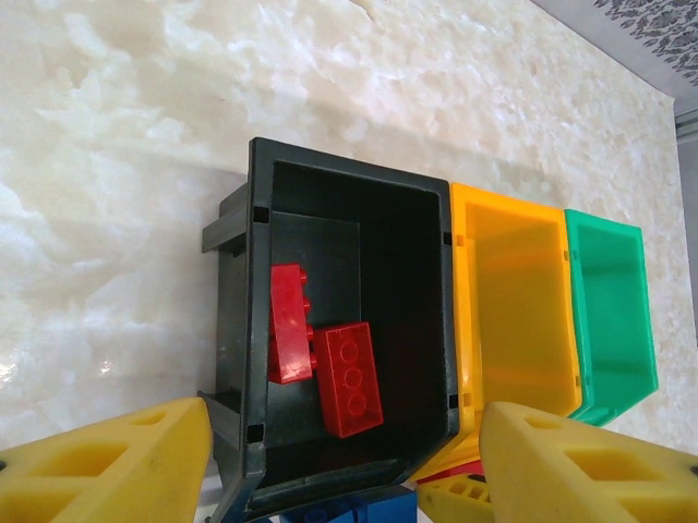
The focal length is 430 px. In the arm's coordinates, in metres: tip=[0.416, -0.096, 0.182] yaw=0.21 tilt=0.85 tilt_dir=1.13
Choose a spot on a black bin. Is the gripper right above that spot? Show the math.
Black bin: at (253, 327)
Going straight down, the gripper lands at: (168, 376)
Gap right in the picture ≈ 0.013 m
Gap up in the picture ≈ 0.024 m
Picture right, in the arm's axes = (cos(yaw), sin(yaw)) = (cos(0.21), sin(0.21)) = (0.978, 0.208)
Picture up, in the arm's axes = (-sin(yaw), cos(yaw)) = (-0.208, 0.978)
Move = gap right × picture right + gap up × picture up = 0.013 × (0.978, 0.208) + 0.024 × (-0.208, 0.978) = (0.008, 0.026) m
New position = tip + move = (0.416, -0.096) + (0.008, 0.026) = (0.424, -0.070) m
Distance to move = √(0.008² + 0.026²) = 0.027 m
Lined up (within 0.02 m)? 0.027 ≥ 0.02, so no
